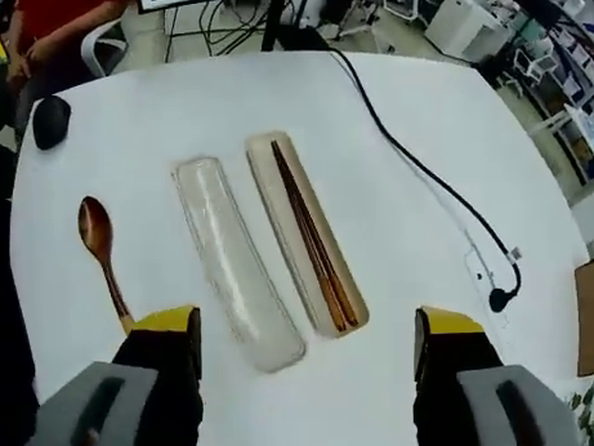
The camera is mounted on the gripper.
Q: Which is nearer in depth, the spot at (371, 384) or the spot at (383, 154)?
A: the spot at (371, 384)
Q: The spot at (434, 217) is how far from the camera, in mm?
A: roughly 350 mm
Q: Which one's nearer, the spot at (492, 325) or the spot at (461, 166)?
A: the spot at (492, 325)
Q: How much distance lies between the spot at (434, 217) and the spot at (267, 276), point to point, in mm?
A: roughly 245 mm
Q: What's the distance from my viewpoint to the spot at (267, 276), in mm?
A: roughly 265 mm
